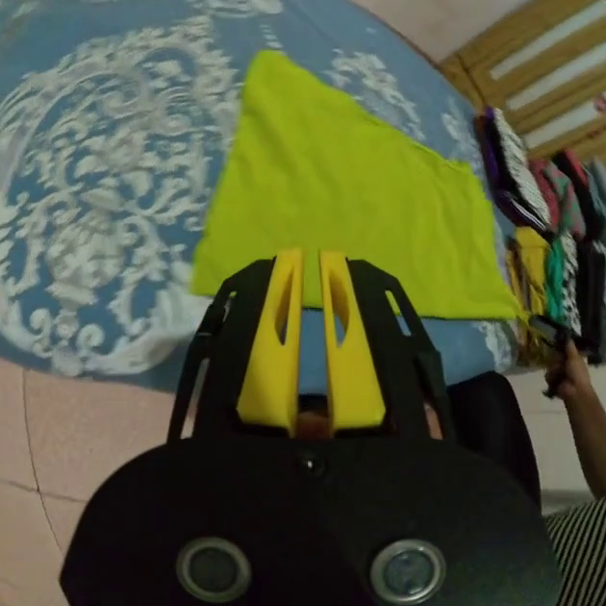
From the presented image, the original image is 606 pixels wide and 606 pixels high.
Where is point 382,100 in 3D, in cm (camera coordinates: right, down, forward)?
(17.7, -44.4, 47.4)

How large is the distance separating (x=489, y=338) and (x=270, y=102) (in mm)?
623

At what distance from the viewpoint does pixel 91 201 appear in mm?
207

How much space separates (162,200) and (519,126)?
7.785 feet

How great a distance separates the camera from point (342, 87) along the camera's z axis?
1.362 feet

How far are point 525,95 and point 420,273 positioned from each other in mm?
2255

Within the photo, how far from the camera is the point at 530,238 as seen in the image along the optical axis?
62.7cm

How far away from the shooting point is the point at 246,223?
0.28 metres

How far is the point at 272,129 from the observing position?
0.30 metres

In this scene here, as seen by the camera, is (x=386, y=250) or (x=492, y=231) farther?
(x=492, y=231)

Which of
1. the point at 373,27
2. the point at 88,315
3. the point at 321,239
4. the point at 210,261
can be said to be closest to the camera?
the point at 88,315

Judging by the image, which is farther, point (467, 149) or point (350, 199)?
point (467, 149)

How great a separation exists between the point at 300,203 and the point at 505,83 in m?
2.53

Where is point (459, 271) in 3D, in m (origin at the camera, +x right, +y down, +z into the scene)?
(0.305, -0.053, 0.473)

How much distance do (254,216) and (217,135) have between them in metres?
0.12

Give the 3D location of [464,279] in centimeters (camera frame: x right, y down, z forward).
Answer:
(31.8, -3.8, 47.6)

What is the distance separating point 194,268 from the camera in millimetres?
255

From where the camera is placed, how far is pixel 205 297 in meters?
0.26

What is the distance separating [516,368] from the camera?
2.024 ft

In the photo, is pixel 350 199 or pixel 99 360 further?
pixel 350 199

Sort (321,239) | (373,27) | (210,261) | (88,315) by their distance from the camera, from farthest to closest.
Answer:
(373,27), (321,239), (210,261), (88,315)

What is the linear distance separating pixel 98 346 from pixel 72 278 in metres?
0.07

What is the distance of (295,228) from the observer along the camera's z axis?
308 mm
